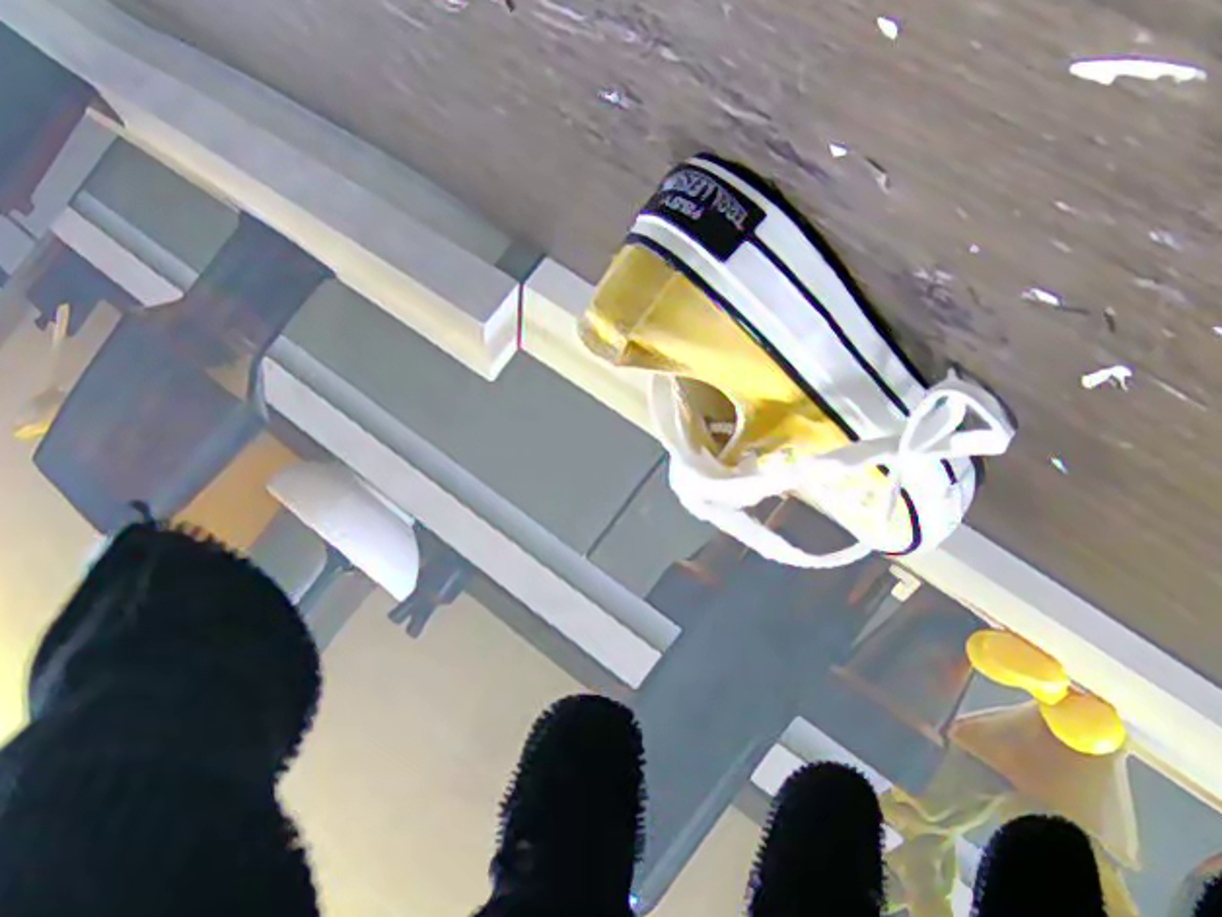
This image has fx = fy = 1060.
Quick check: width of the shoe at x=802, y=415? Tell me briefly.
About 0.094 metres, judging by the image.

